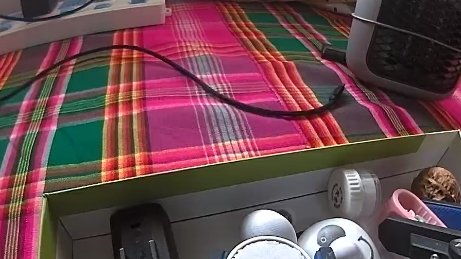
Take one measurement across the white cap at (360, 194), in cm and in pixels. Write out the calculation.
Real span ≈ 2.7 cm
Edges: (327, 194), (380, 194)
Span in pixels = 380 - 327 = 53 px
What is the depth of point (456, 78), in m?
0.246
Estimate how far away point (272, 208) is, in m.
0.158
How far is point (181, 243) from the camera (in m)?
0.139
